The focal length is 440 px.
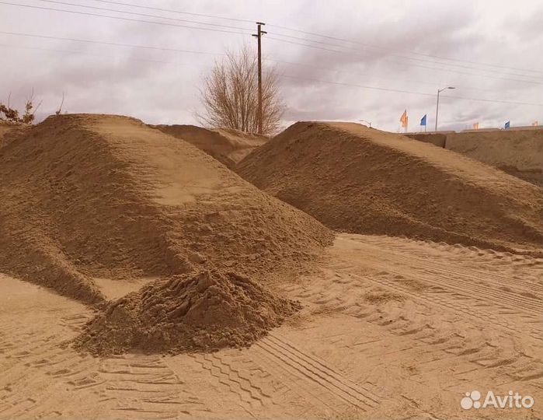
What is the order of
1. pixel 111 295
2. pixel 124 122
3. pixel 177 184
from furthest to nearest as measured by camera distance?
pixel 124 122
pixel 177 184
pixel 111 295

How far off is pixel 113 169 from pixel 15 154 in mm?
3574

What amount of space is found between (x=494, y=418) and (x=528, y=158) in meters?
10.4

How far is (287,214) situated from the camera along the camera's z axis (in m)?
7.41

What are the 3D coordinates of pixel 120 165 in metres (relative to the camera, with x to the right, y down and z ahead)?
(-2.48, -0.74, 7.21)

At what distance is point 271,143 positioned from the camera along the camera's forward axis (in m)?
13.2

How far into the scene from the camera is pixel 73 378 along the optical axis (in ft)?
10.5

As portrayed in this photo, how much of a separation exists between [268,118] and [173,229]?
1951 centimetres

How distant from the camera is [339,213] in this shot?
29.7 feet

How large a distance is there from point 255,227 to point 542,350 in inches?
153

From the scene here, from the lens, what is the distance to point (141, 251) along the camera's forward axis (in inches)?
225

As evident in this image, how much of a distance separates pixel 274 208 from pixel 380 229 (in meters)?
2.30

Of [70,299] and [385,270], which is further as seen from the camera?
[385,270]

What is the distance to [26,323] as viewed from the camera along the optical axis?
4160mm

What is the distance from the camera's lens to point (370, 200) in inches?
355

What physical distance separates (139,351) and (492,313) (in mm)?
3350

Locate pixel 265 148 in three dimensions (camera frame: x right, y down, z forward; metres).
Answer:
(-0.19, -1.85, 13.27)

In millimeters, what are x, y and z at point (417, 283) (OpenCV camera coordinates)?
(1749, 879, 5242)

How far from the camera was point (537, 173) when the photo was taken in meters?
11.1

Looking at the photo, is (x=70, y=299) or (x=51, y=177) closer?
(x=70, y=299)

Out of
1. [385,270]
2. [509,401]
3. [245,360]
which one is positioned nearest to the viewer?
[509,401]

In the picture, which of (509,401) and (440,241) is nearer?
(509,401)

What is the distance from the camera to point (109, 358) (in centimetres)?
346
